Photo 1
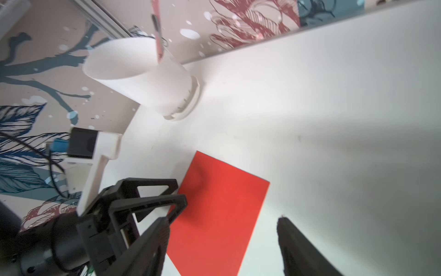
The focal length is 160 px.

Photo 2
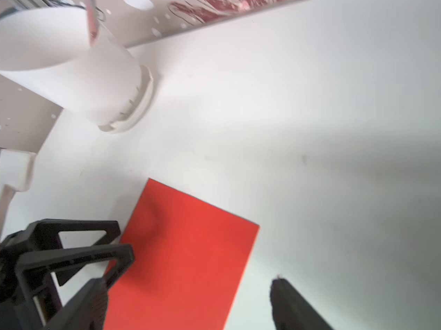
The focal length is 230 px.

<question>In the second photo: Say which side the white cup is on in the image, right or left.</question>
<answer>Left</answer>
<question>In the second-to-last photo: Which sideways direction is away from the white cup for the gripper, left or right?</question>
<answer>Right</answer>
